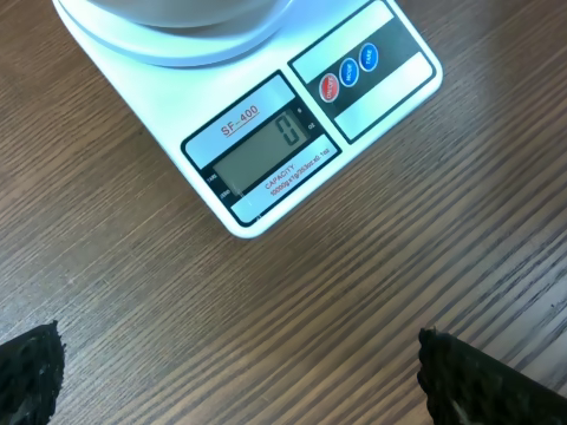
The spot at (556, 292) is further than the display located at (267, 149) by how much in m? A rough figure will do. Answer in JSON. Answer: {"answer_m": 0.03}
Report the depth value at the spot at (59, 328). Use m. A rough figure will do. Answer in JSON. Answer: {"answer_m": 0.20}
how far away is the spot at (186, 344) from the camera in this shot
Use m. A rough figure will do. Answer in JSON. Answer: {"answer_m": 0.20}
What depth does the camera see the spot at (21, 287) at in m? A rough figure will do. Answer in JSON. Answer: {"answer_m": 0.19}
